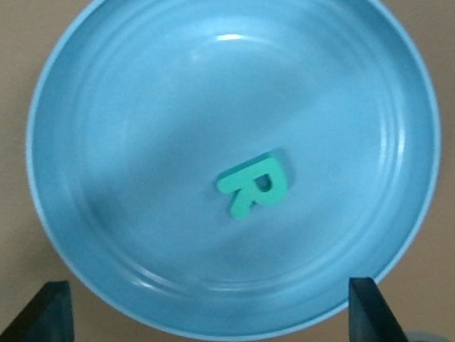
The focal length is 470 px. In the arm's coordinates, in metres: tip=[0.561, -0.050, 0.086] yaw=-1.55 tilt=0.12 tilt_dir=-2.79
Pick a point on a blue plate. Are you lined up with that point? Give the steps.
Blue plate: at (232, 139)
Where the gripper would land: (213, 189)
Offset right in the image ≈ 0.011 m
Offset up in the image ≈ 0.027 m
Image right, in the arm's axes = (cos(yaw), sin(yaw)) = (cos(-1.55), sin(-1.55)) = (0.021, -1.000)
Image up, in the arm's axes = (-sin(yaw), cos(yaw)) = (1.000, 0.021)
Move = offset right * image right + offset up * image up = 0.011 * (0.021, -1.000) + 0.027 * (1.000, 0.021) = (0.027, -0.010) m
New position = tip + move = (0.561, -0.050) + (0.027, -0.010) = (0.588, -0.060) m
Distance to move = sqrt(0.027^2 + (-0.010)^2) = 0.029 m
Lined up (within 0.02 m)? 0.029 >= 0.02, so no
